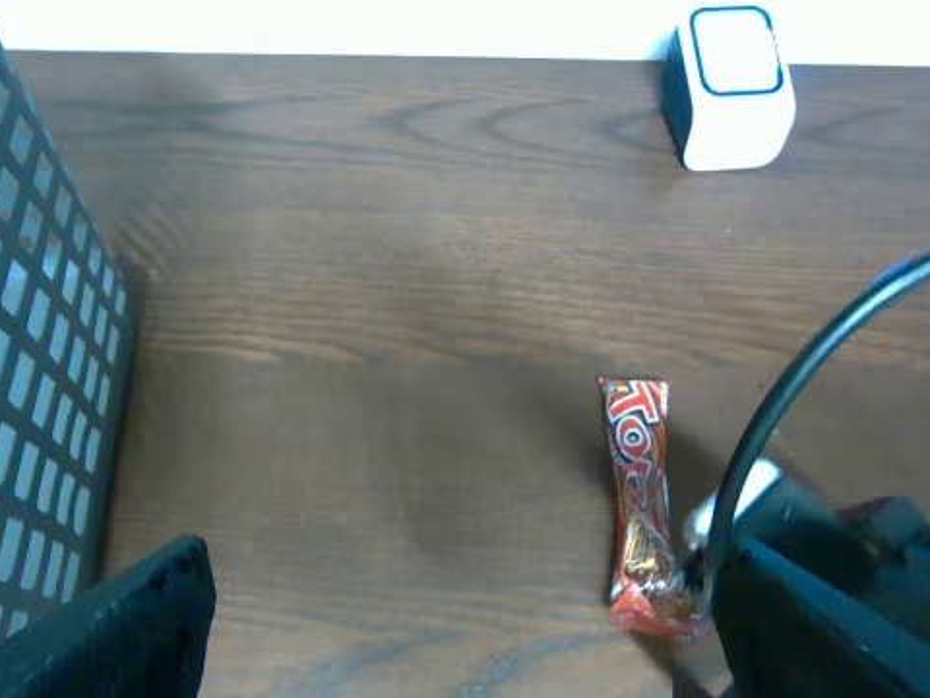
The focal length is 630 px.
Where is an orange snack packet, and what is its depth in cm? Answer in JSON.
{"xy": [651, 600], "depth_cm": 35.5}
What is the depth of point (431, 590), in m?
0.387
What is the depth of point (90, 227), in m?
0.382
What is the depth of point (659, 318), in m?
0.483
